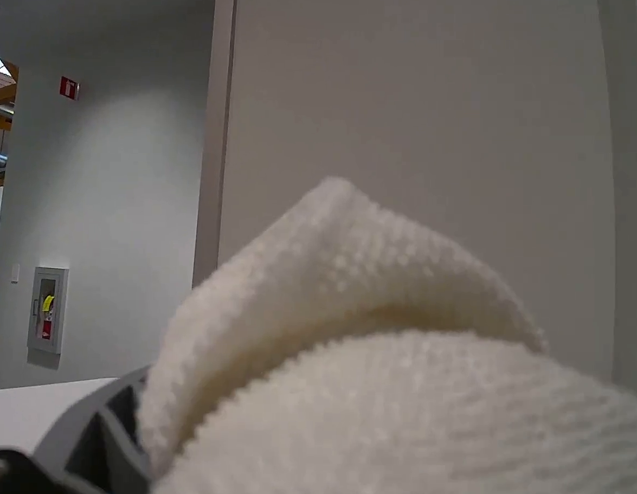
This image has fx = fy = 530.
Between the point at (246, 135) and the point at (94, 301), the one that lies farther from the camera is the point at (94, 301).
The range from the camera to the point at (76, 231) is 9.9 feet.
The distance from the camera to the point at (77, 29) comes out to 9.9 feet.
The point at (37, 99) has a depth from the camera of 10.9 feet.
